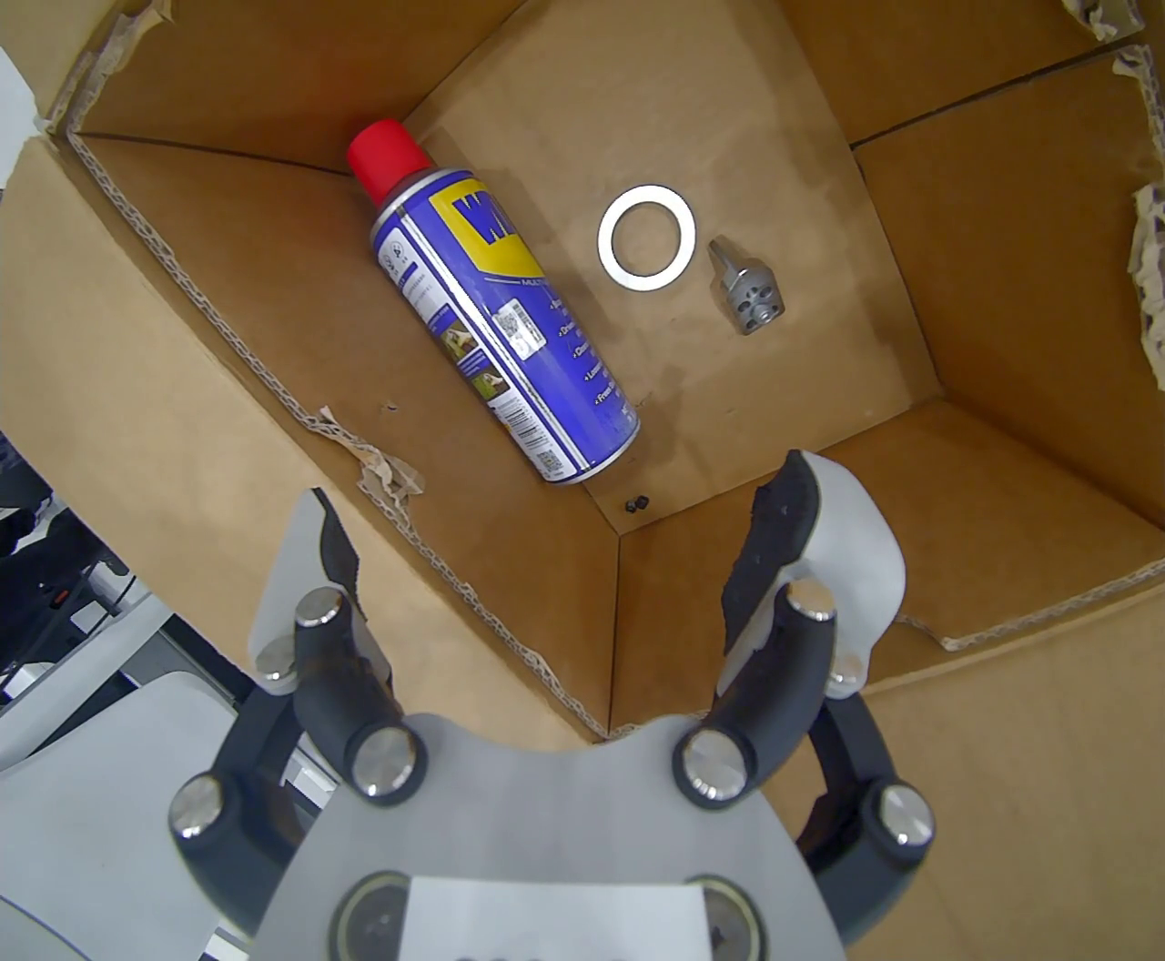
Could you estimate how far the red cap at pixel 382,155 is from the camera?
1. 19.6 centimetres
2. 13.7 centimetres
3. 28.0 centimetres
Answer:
1. 19.6 centimetres
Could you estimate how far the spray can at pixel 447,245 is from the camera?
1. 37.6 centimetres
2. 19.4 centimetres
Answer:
2. 19.4 centimetres
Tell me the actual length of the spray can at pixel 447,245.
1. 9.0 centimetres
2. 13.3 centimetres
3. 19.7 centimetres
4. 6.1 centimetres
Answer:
3. 19.7 centimetres
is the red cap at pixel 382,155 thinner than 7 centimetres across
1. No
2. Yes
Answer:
2. Yes
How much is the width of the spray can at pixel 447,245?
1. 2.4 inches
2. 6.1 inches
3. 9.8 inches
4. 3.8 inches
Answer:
1. 2.4 inches
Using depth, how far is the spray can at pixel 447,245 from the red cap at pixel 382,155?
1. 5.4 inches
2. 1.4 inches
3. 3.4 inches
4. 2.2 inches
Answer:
4. 2.2 inches
